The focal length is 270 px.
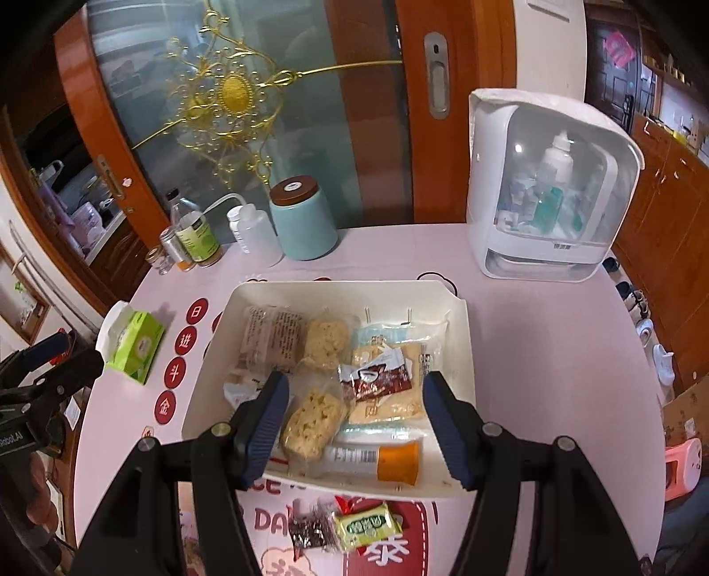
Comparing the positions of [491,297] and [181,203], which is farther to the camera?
[181,203]

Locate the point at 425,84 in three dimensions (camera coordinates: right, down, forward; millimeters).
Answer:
(114, -360, 322)

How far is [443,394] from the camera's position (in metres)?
0.097

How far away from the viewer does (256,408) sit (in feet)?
0.289

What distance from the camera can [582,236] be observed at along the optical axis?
294mm

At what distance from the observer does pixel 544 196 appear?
0.292 m

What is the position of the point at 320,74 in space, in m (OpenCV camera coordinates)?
(-0.059, -0.390, 0.332)

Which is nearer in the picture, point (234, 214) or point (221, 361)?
point (221, 361)

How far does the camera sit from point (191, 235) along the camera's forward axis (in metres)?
0.480

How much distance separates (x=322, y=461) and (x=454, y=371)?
0.187 m

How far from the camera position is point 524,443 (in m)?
0.069

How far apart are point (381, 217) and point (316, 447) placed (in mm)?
480

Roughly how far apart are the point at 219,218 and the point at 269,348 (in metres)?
0.409

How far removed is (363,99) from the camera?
371 mm

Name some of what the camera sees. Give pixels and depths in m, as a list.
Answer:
- white tray (463, 350): 0.279 m
- pink table (545, 355): 0.321 m
- dark pack (310, 534): 0.220 m
- green pack (366, 525): 0.222 m

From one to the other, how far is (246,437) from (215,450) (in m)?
0.012

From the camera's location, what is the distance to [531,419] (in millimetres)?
275

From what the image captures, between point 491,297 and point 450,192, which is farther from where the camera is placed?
point 450,192
